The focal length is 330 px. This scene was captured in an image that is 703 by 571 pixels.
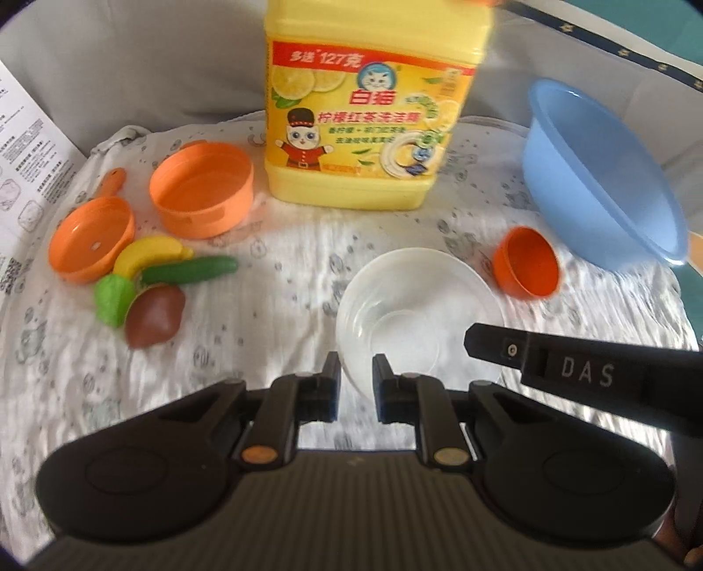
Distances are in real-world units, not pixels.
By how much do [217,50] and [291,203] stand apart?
0.699 ft

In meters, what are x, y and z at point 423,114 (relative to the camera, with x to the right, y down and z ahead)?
(0.049, -0.118, 0.206)

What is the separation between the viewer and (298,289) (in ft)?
0.77

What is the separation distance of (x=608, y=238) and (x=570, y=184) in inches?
2.59

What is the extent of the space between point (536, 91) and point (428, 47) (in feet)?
0.64

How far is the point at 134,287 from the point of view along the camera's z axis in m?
0.20

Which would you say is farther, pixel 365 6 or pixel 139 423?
pixel 365 6

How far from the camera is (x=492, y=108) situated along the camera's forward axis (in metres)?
0.34

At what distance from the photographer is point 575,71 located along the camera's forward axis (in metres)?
0.29

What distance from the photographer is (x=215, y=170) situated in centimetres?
26.7

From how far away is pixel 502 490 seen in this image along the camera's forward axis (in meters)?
0.05

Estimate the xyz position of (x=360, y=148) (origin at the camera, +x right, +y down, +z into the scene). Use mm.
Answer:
(4, -99, 227)

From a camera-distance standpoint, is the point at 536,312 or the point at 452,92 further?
the point at 536,312

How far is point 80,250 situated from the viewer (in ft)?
0.71

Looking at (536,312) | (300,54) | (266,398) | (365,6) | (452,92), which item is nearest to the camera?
(266,398)

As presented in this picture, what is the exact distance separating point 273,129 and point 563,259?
299mm

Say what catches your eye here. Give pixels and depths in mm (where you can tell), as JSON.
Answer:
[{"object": "big yellow detergent jug", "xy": [369, 119], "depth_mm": 207}, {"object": "orange toy pan", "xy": [90, 240], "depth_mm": 223}, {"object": "blue basin", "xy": [602, 180]}, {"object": "orange pot", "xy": [202, 193], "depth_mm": 258}, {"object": "clear plastic bowl", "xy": [418, 316]}, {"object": "small orange bowl", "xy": [527, 264], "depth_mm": 260}]

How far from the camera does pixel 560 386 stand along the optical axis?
0.283 feet
